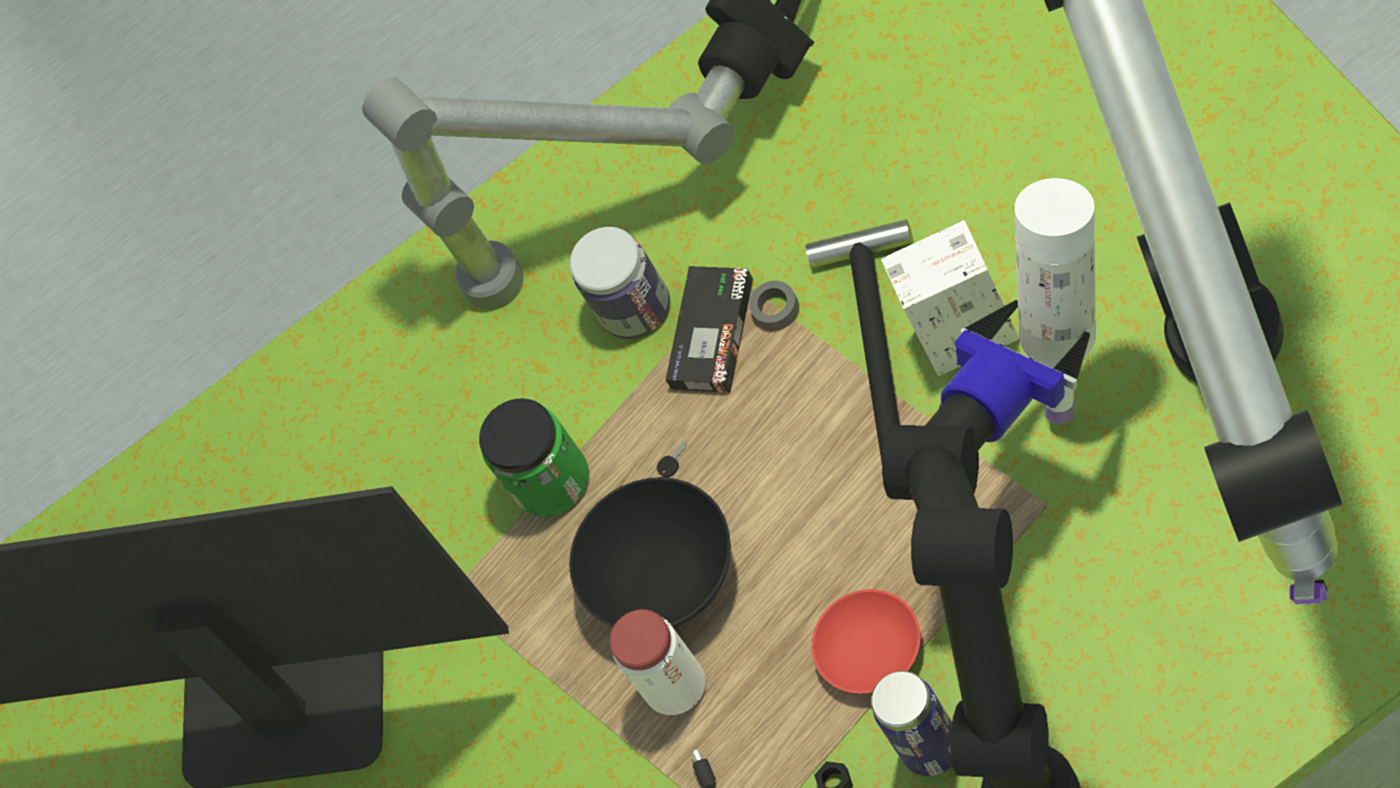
[request] Determine whether the plug @ (703, 770) is located at a distance greater than 200 cm from the camera.
A. Yes B. No
[reply] A
[request] How far is the plug @ (703, 770) from pixel (1358, 84)?
A. 166 cm B. 55 cm C. 96 cm D. 32 cm
[reply] A
[request] Looking at this photo, what's the depth of the box @ (945, 292)?
A. 233 cm B. 410 cm
[reply] B
[request] The bowl @ (651, 552): more than 800 cm from the lens or not?
A. No B. Yes
[reply] A
[request] distance camera the nut @ (831, 770)
A. 406 cm B. 636 cm
[reply] A
